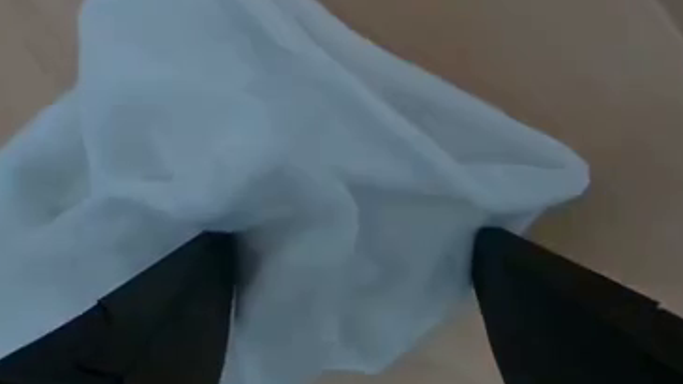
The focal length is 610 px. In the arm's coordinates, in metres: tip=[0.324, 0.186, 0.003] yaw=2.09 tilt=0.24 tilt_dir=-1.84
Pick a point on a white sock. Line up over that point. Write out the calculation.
White sock: at (253, 162)
Spot straight below the gripper: (359, 242)
Gap right in the image ~ -0.019 m
Gap up in the image ~ 0.015 m
Image right, in the arm's axes = (cos(yaw), sin(yaw)) = (cos(2.09), sin(2.09)) = (-0.496, 0.868)
Image up, in the arm's axes = (-sin(yaw), cos(yaw)) = (-0.868, -0.496)
Move = gap right * image right + gap up * image up = -0.019 * (-0.496, 0.868) + 0.015 * (-0.868, -0.496) = (-0.004, -0.024) m
Target = tip + move = (0.324, 0.186) + (-0.004, -0.024) = (0.320, 0.162) m
Length of the move = sqrt((-0.004)**2 + (-0.024)**2) = 0.024 m
Lined up before the move (within 0.02 m)? 0.024 >= 0.02, so no
